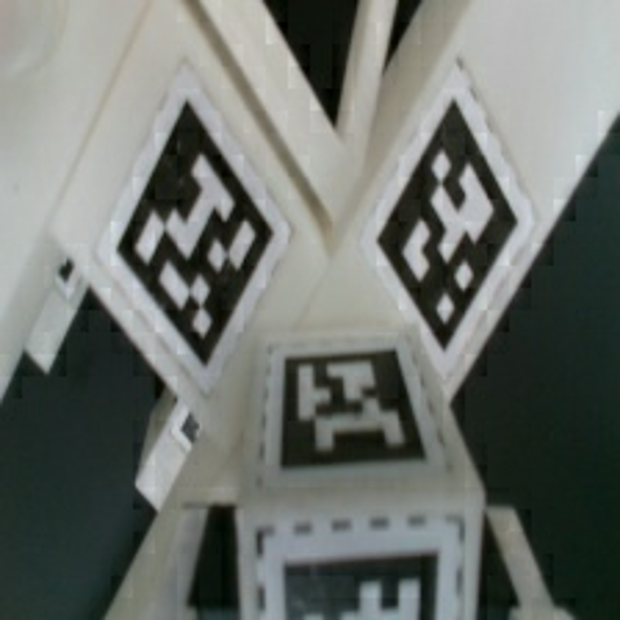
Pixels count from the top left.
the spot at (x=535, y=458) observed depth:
200 millimeters
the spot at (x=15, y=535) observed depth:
192 millimeters
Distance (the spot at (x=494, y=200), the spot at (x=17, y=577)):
216 millimeters
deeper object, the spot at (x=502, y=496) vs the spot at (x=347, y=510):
The spot at (x=502, y=496)
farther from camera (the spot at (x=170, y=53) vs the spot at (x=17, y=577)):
The spot at (x=17, y=577)
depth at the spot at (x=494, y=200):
85 millimeters
